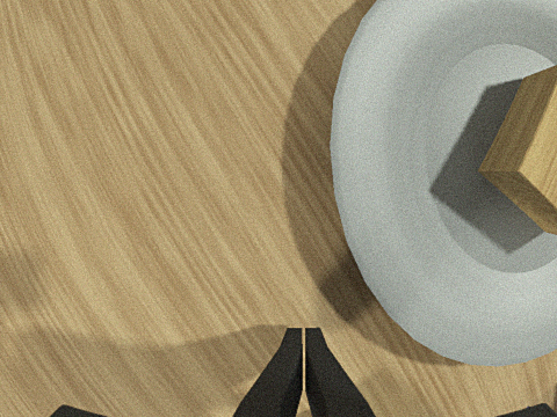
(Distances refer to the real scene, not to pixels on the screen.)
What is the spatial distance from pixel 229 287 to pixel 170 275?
0.093ft

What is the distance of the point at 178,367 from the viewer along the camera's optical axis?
0.503 ft

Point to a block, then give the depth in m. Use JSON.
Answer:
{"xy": [555, 153], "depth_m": 0.102}

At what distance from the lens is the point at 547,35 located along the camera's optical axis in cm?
12.1

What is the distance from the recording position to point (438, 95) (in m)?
0.132

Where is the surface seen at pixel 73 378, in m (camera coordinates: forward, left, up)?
(0.158, 0.123, -0.099)

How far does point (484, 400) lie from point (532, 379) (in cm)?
3.6

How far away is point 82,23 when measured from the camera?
0.453 feet

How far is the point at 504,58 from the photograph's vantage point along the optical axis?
12.8 cm

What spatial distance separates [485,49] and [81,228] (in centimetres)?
21.5

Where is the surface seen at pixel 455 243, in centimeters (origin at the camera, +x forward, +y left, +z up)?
(13.8, -8.0, -1.6)

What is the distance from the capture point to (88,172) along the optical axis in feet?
0.477

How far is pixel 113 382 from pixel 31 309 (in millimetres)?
63

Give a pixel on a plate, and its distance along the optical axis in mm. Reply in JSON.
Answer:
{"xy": [434, 194], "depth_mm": 136}

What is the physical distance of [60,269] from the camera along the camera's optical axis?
151mm

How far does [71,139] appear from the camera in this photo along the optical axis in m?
0.144
